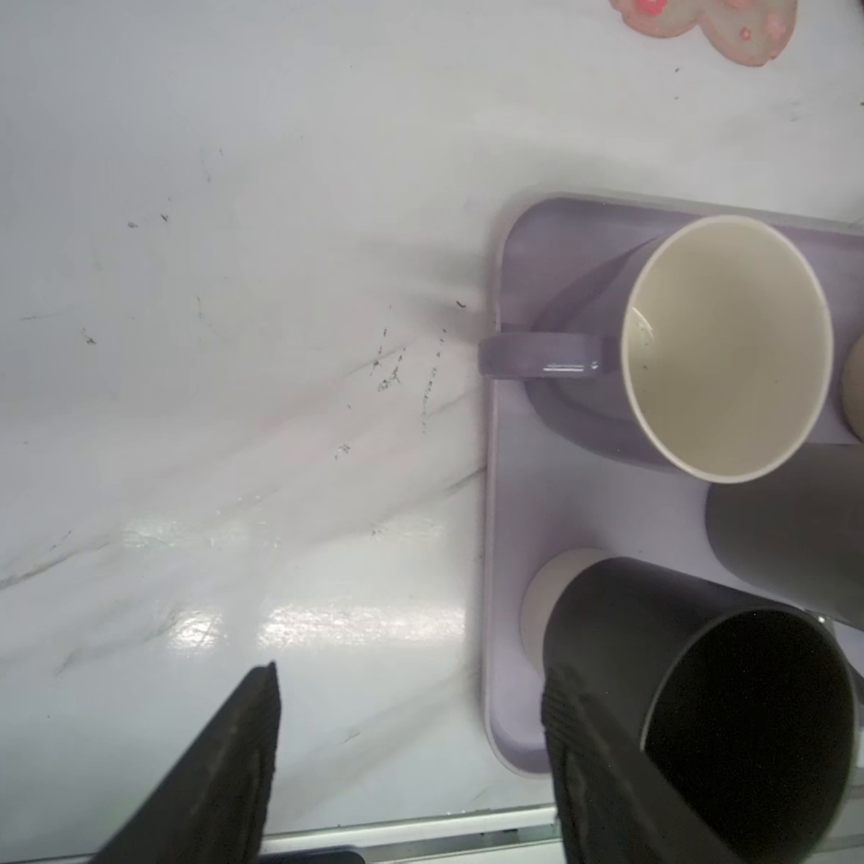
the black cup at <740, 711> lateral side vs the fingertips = right
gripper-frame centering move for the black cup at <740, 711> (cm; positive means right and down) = 13, 10
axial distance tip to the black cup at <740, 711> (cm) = 6
